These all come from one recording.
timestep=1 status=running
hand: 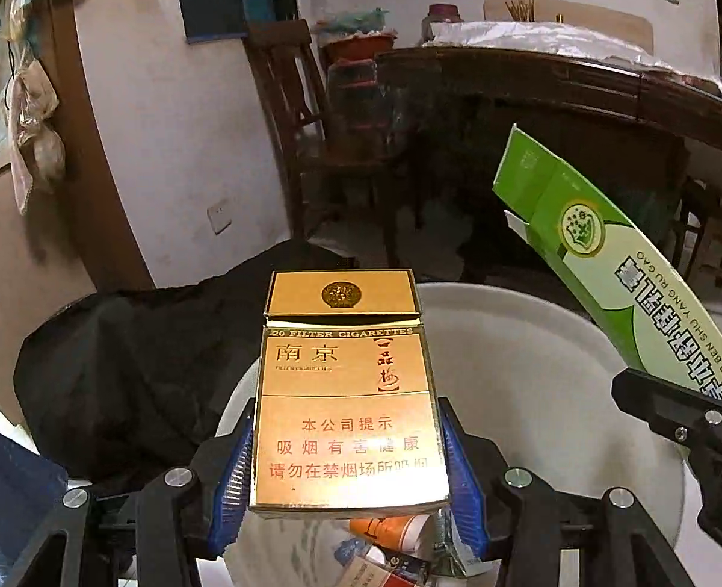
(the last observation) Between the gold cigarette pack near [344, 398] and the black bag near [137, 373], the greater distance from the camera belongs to the black bag.
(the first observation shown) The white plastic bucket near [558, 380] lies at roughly 231 millimetres from the camera.
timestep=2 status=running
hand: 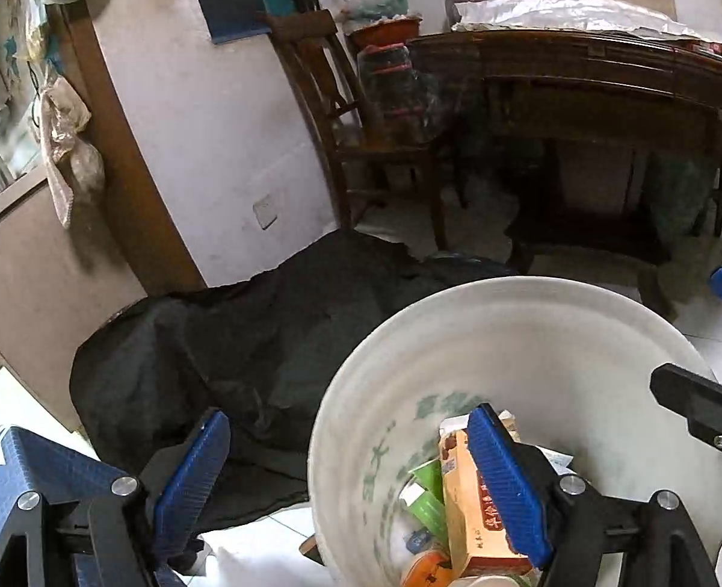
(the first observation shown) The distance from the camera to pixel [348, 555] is 278 millimetres.
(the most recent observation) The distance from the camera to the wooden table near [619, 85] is 370 millimetres.
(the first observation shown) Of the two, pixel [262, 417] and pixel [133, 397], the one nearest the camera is pixel [262, 417].
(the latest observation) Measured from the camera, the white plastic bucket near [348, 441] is 222 millimetres away.
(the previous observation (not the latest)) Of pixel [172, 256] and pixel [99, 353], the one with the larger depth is pixel [172, 256].
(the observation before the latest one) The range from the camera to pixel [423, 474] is 92 millimetres.
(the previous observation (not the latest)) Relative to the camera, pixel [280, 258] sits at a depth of 1119 millimetres.
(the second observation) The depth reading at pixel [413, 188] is 1584 millimetres.
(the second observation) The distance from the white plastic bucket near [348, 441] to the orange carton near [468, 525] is 96 millimetres.
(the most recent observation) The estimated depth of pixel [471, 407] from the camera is 326 millimetres.
